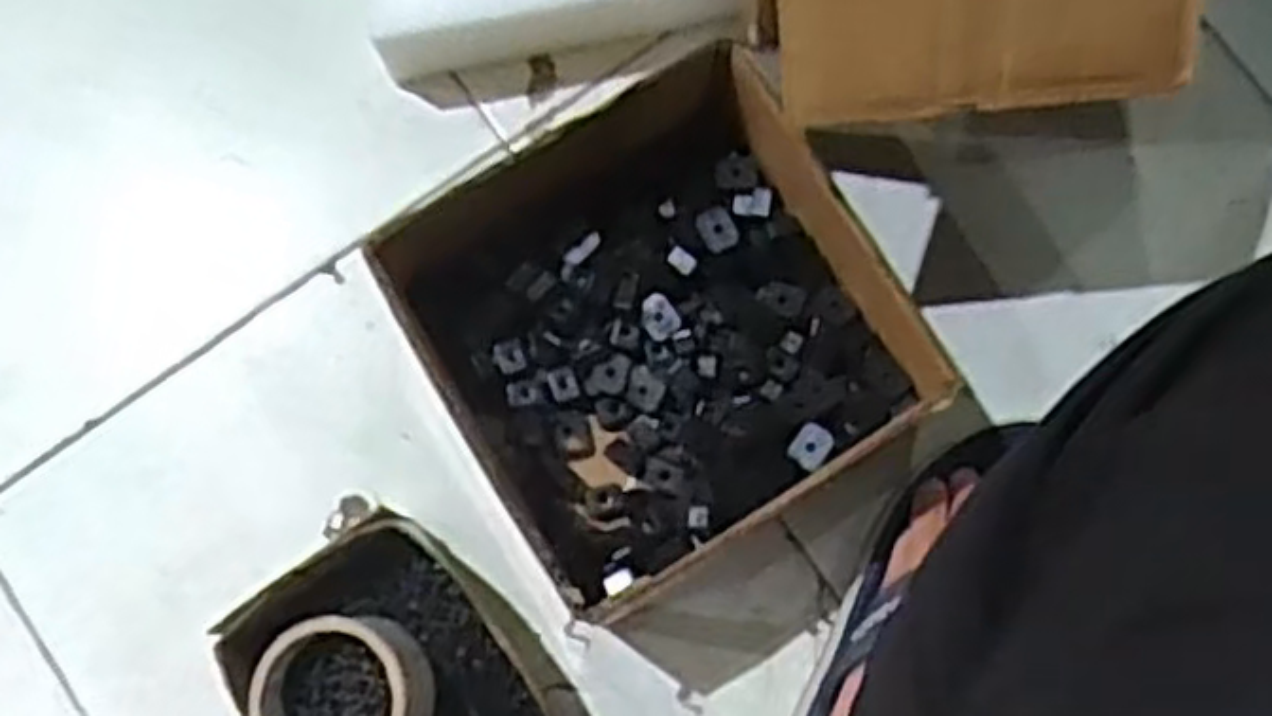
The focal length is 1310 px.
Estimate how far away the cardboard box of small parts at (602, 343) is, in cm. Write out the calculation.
Opposite edges: (544, 135), (784, 512)
Real span: about 25.0 cm
Span in the image = sqrt((784 - 544)^2 + (512 - 135)^2) = 447 px
Distance = focal length * real span / span in the image = 1310 * 25.0 / 447 = 73.3 cm
